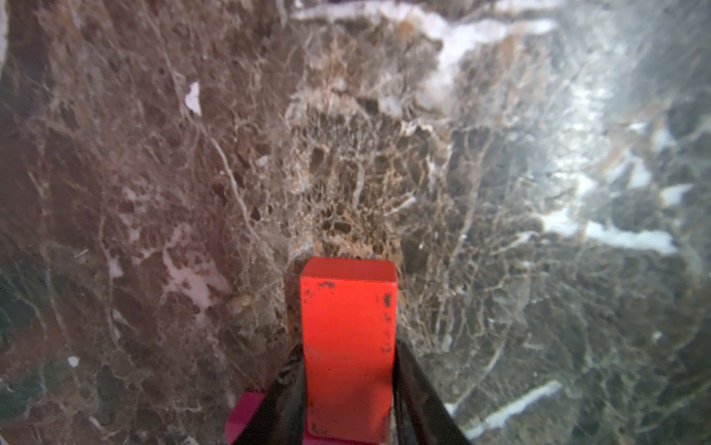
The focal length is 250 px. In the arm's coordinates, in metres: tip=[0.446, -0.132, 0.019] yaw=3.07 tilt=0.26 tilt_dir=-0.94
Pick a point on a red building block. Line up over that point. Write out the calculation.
Red building block: at (349, 327)
Spot straight below the gripper: (349, 356)
Gap right in the picture ≈ 0.001 m
Gap up in the picture ≈ 0.022 m
Picture right, in the arm's axes = (cos(yaw), sin(yaw)) = (cos(3.07), sin(3.07)) = (-0.997, 0.072)
Picture up, in the arm's axes = (-sin(yaw), cos(yaw)) = (-0.072, -0.997)
Move = gap right · picture right + gap up · picture up = 0.001 · (-0.997, 0.072) + 0.022 · (-0.072, -0.997) = (-0.003, -0.022) m
Goal = tip + move = (0.446, -0.132) + (-0.003, -0.022) = (0.443, -0.154) m
Distance to move = √((-0.003)² + (-0.022)²) = 0.022 m
Lined up before moving (within 0.02 m)? 0.022 ≥ 0.02, so no
